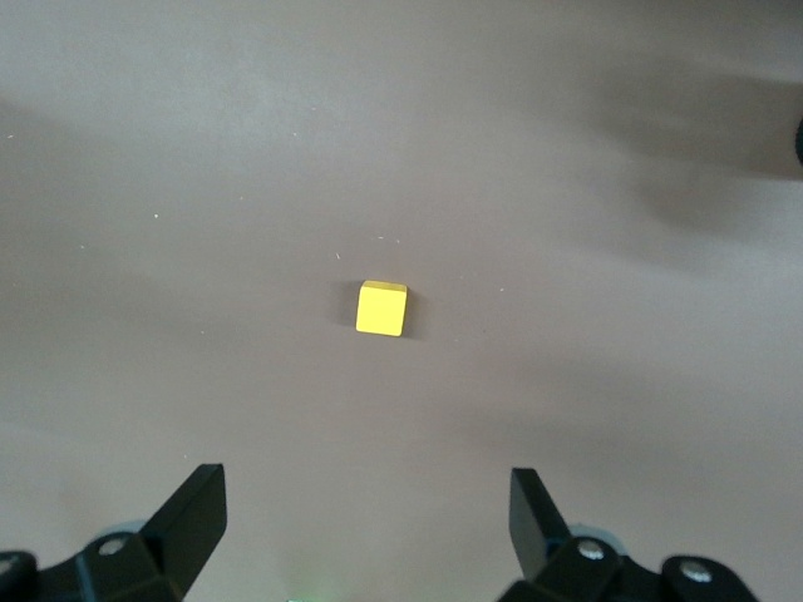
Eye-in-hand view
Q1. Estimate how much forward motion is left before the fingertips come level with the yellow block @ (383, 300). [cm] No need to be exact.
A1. 37

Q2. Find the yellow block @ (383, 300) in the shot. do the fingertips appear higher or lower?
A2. lower

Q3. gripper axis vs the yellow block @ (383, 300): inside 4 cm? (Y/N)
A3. Y

